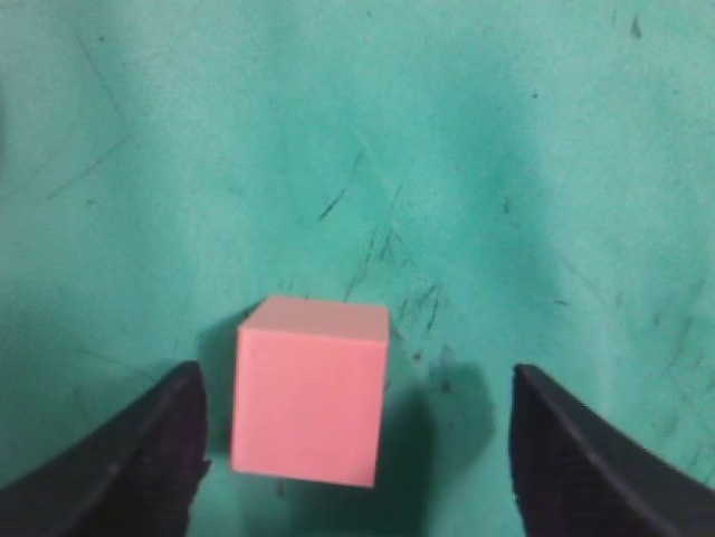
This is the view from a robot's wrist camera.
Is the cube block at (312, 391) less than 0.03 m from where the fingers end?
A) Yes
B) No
A

